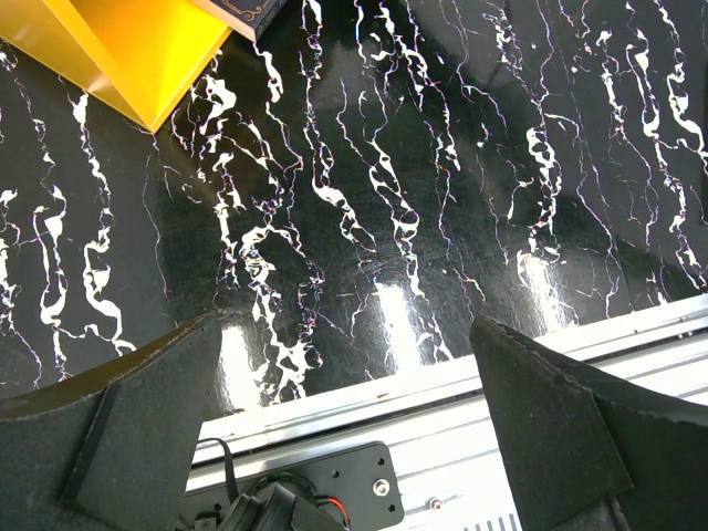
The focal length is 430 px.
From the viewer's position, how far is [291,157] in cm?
40.5

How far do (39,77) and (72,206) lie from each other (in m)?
0.125

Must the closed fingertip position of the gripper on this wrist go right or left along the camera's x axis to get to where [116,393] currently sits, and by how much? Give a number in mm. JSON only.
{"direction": "left", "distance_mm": 43}

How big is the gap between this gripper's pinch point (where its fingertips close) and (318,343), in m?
0.246

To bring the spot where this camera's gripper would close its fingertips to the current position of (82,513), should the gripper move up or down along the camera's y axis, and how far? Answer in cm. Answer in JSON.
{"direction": "down", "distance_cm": 2.2}

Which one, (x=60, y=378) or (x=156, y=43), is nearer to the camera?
(x=60, y=378)

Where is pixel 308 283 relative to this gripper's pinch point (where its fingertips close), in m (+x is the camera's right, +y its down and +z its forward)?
(-0.041, -0.006, 0.244)

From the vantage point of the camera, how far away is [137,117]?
372 millimetres

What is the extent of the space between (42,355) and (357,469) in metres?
0.287

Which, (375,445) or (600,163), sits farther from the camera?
(600,163)

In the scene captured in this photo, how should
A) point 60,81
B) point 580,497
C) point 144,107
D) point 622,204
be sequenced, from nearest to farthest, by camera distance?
point 580,497
point 144,107
point 60,81
point 622,204

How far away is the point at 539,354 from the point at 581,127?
418mm

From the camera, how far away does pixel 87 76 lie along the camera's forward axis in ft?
1.115

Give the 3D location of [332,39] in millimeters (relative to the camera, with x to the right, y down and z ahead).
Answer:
(-23, -227, 423)

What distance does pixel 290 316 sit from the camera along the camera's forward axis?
0.388m

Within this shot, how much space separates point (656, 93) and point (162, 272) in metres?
0.532

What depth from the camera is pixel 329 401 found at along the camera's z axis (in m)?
0.384

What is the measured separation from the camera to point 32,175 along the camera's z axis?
38.0 centimetres

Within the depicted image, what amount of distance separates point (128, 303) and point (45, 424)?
1.146ft

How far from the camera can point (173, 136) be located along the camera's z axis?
396mm

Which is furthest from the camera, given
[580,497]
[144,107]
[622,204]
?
[622,204]

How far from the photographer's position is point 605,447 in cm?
7.3

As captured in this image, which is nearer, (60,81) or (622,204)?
(60,81)

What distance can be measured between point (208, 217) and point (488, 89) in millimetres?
303

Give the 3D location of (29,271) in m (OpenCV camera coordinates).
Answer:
(-0.283, 0.002, 0.370)

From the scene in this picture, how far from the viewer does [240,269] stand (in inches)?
15.30

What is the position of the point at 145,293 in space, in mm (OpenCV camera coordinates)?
(-185, 21, 378)
